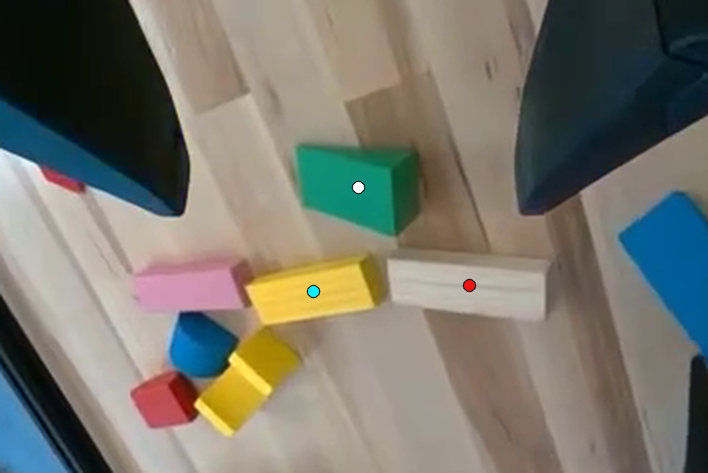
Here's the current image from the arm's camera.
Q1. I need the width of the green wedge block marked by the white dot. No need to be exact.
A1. 3 cm.

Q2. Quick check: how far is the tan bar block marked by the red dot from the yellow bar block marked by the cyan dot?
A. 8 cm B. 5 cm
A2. A. 8 cm

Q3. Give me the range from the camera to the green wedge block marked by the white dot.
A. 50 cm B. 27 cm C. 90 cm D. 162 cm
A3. B. 27 cm

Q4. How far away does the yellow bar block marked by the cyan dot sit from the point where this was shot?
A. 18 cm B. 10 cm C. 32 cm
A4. C. 32 cm

